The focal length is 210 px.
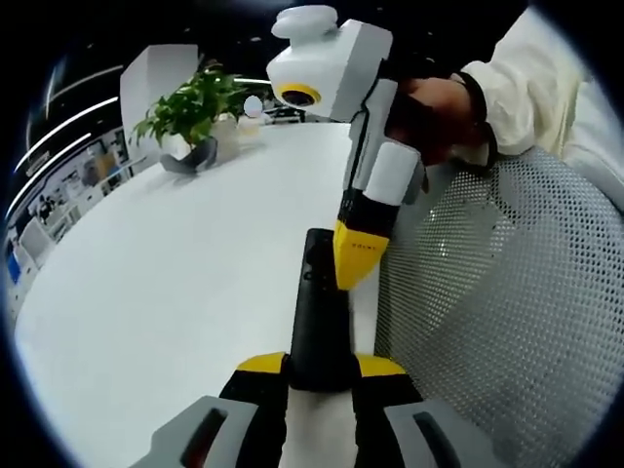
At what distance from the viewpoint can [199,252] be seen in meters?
0.21

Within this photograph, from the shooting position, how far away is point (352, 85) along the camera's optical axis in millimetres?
87

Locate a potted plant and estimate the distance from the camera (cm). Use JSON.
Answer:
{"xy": [190, 114], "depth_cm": 38.4}

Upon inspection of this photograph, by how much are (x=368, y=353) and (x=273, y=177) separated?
1.139 ft

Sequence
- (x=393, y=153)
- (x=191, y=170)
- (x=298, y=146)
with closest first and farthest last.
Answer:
1. (x=393, y=153)
2. (x=191, y=170)
3. (x=298, y=146)

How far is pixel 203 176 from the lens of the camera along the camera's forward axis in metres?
0.43

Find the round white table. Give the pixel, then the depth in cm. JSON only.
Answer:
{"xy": [175, 263], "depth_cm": 19.4}

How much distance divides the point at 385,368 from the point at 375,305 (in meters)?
0.07

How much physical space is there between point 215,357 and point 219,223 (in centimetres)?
18.6

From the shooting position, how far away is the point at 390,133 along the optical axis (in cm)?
8.3

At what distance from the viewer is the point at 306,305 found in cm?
12.9

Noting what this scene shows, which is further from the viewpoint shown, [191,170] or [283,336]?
[191,170]

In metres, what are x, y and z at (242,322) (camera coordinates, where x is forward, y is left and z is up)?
(0.145, 0.063, -0.056)

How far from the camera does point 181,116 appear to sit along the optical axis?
37.7cm

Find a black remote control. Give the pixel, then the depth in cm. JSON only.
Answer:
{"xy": [320, 301], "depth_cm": 13.1}

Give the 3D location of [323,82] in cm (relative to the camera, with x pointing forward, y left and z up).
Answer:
(9.0, 0.0, 9.7)

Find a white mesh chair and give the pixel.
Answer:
(487, 301)

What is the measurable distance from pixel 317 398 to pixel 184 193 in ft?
1.43

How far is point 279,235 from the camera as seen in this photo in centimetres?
22.8

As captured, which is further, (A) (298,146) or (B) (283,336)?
(A) (298,146)

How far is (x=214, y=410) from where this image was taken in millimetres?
48
